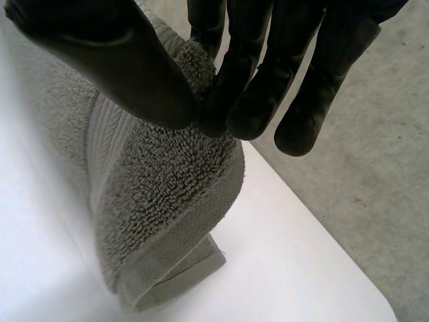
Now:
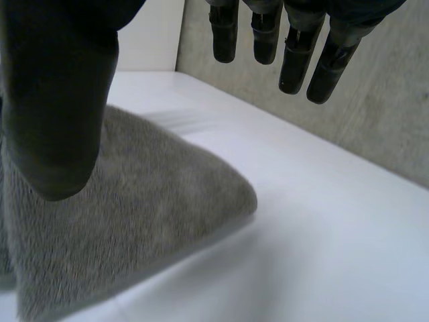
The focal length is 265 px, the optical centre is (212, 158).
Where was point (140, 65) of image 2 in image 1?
out of view
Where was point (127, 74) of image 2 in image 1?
out of view
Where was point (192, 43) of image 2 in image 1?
out of view
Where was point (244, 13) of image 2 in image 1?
out of view
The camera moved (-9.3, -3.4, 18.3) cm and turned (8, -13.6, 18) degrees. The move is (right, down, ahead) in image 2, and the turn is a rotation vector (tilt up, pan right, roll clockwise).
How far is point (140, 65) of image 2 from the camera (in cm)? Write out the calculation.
Same point in image 1: out of view, so can't triangulate
Depth by eye ~ 78.1 cm
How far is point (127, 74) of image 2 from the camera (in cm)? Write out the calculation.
Same point in image 1: out of view, so can't triangulate
Depth by eye ~ 74.2 cm
